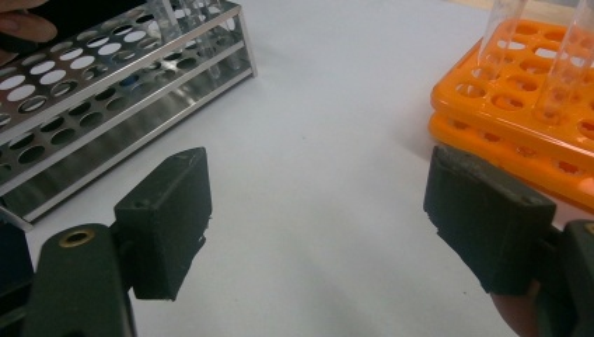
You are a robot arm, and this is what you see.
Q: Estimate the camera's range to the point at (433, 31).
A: Approximately 33.9 cm
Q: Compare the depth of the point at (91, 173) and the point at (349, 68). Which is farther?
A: The point at (349, 68)
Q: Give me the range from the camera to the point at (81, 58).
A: Approximately 24.3 cm
